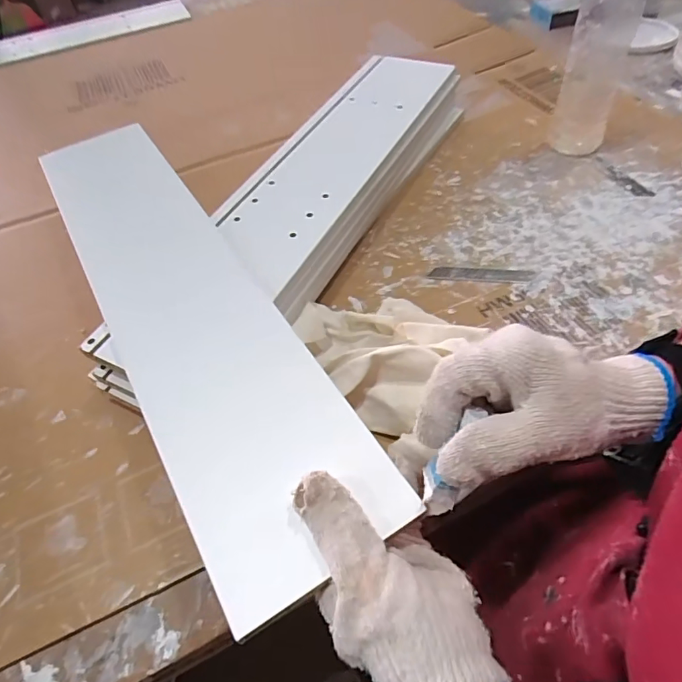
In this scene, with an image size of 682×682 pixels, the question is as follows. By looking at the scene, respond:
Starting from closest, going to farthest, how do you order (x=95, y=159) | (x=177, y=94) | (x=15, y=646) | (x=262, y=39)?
(x=15, y=646), (x=95, y=159), (x=177, y=94), (x=262, y=39)

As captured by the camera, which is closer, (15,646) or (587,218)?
(15,646)

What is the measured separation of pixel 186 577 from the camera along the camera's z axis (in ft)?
1.101

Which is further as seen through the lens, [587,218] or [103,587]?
[587,218]

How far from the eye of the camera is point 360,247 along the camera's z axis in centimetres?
52.3

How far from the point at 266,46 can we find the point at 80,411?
2.577 ft

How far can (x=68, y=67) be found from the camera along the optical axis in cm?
81.6

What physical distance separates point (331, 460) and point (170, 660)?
0.540 feet

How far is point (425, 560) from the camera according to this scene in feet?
0.918

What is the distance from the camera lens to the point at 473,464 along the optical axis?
9.47 inches

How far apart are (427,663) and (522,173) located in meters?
0.528

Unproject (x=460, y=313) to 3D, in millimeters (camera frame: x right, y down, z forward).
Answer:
(112, -26, 456)

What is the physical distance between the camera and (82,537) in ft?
1.163

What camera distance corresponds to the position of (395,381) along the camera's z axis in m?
0.377

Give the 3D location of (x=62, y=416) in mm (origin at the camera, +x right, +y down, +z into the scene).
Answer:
(-240, 65, 419)

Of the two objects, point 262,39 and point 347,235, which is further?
point 262,39

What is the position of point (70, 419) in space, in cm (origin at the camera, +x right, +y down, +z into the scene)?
(-23.2, 6.7, 41.7)

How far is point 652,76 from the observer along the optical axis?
2.355 ft

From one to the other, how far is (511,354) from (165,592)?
275 mm

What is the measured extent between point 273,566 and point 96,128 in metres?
0.786

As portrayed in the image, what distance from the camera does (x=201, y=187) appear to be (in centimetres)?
64.3

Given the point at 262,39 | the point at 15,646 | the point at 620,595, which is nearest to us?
the point at 620,595
